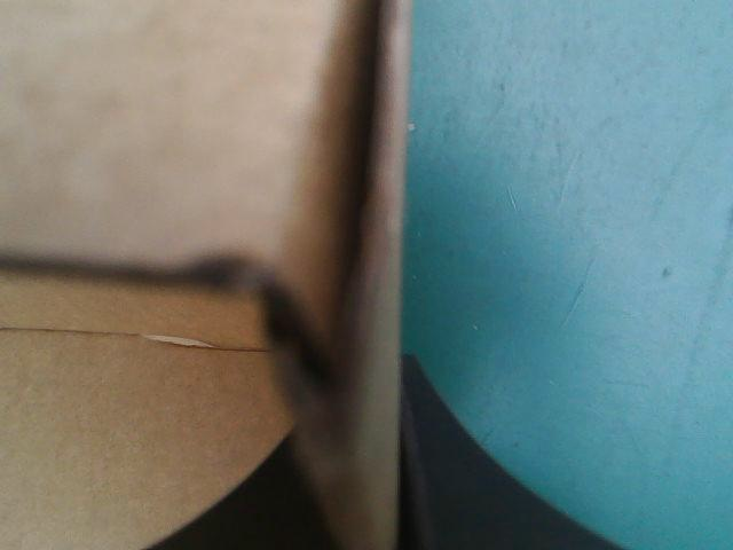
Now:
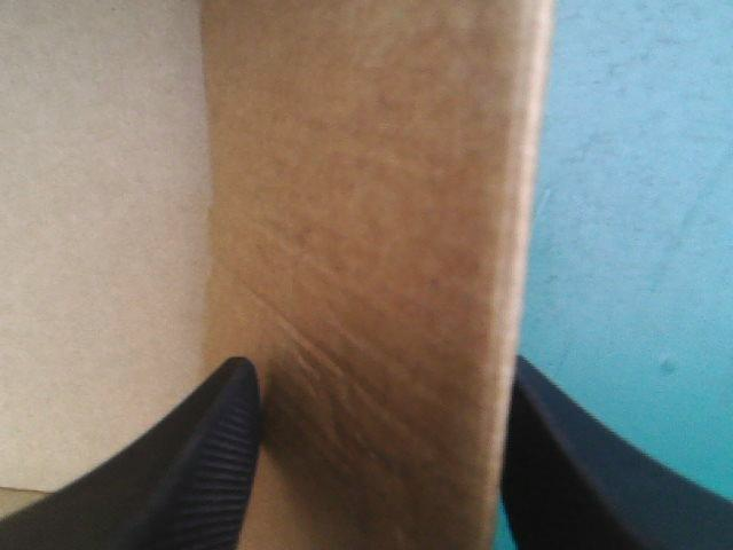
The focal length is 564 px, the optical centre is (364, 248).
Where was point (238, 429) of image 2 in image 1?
on the gripper
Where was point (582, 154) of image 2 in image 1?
[598, 126]
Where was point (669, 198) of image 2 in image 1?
[659, 155]
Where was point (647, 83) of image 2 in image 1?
[639, 82]
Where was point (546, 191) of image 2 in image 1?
[575, 150]
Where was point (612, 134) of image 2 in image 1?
[617, 114]
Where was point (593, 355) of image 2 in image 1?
[611, 265]
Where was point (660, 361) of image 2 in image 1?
[661, 270]
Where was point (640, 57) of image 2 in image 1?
[634, 67]
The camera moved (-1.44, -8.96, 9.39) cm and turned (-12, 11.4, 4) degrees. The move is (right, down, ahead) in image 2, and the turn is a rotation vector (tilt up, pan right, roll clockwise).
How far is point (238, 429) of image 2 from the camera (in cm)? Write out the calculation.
Same point in image 1: it moves with the camera, so can't triangulate
Depth: about 10.4 cm
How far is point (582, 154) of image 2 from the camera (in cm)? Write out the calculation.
Same point in image 1: (598, 126)
Lens distortion: small
With the camera's turn undone = (598, 126) rotated by (12, -11.4, -4) degrees = (473, -7)
Parallax in y = -7 - 154 = -161 px
Pixels from centre = -7 - 248 = -255 px
Depth = (focal length * move down - pixels from centre * move ahead) / parallax = (564 * (-8.96) - (-255) * 9.39) / (-161) = (-5053.44 - (-2394.45)) / (-161) = -2658.99 / (-161) = 16.5 cm
